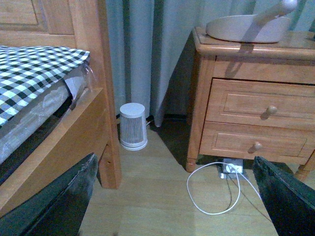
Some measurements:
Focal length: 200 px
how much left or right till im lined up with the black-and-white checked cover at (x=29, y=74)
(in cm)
left by 20.0 centimeters

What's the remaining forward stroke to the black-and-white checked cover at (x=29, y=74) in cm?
21.1 centimeters

